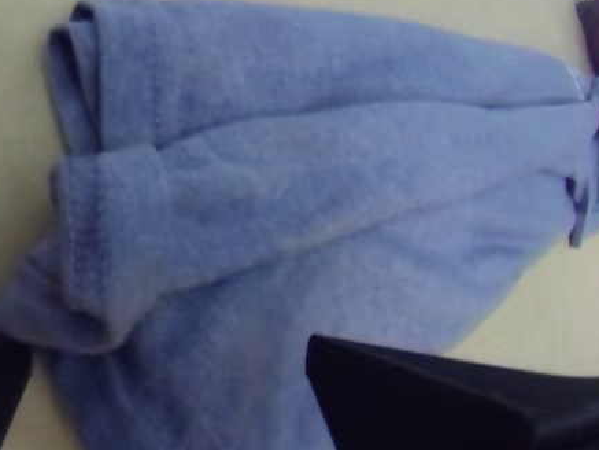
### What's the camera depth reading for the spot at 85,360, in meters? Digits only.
0.102

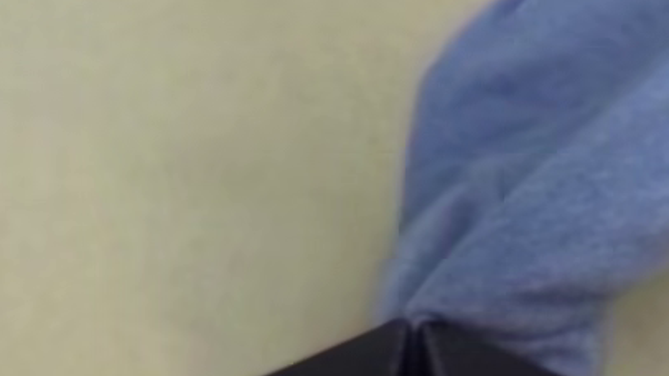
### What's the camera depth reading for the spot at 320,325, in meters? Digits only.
0.236

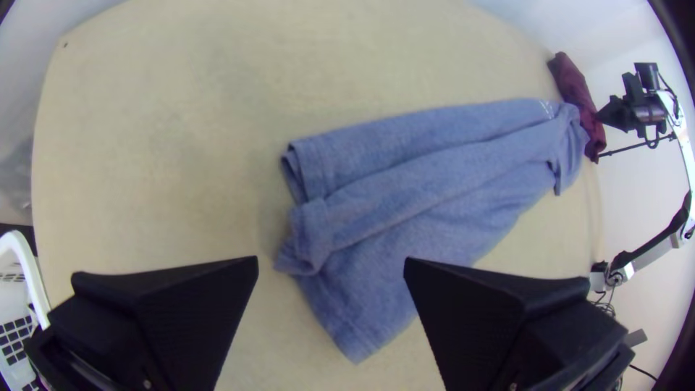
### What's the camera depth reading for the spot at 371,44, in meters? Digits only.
0.212

